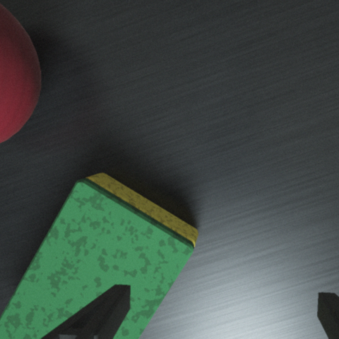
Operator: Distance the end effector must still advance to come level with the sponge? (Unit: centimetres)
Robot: about 3.2 centimeters
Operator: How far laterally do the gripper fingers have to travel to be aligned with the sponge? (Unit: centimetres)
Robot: left by 5.4 centimeters
